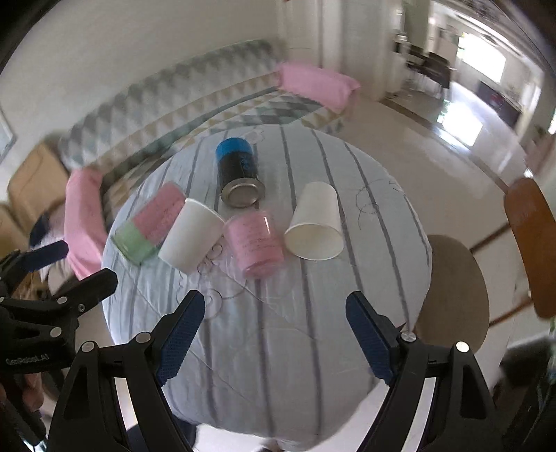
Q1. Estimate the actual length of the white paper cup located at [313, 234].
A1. I'd guess 10.0 centimeters.

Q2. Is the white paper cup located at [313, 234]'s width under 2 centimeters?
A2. no

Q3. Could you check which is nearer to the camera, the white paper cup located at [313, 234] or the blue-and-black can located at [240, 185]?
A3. The white paper cup is nearer the lens.

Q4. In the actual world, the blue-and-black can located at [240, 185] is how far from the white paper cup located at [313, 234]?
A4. They're about 12.5 centimeters apart.

